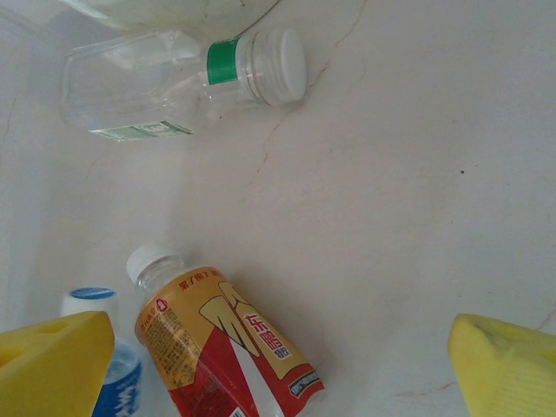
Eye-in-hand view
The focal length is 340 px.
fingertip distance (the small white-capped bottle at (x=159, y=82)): 16.8 cm
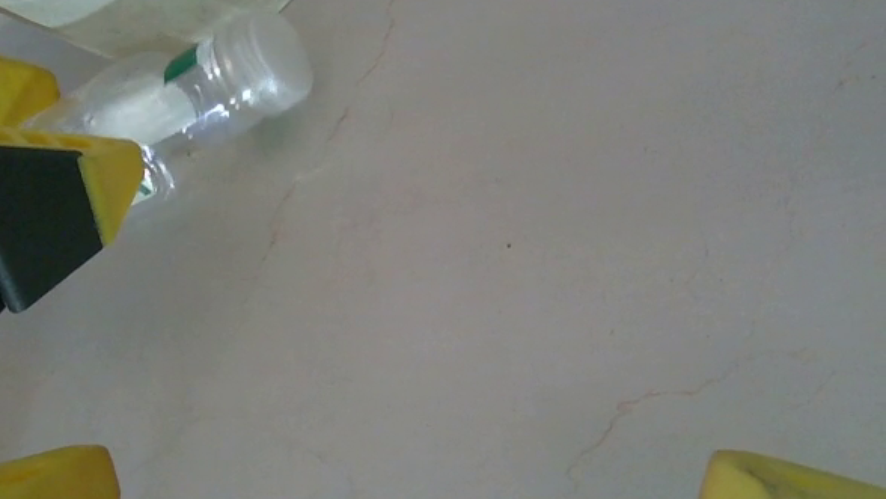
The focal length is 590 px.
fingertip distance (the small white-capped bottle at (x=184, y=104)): 20.0 cm
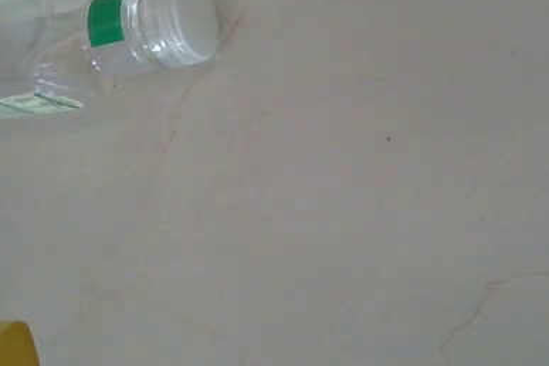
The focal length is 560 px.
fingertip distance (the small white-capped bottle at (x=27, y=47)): 22.7 cm
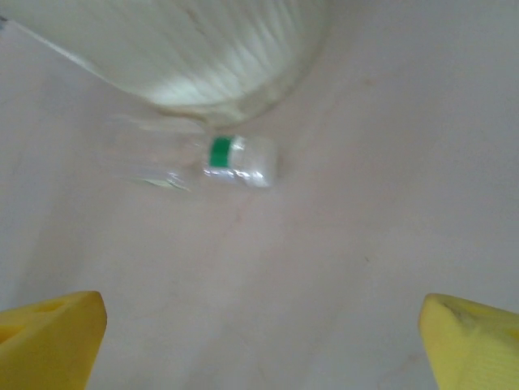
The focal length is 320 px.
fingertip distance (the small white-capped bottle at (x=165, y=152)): 20.5 cm
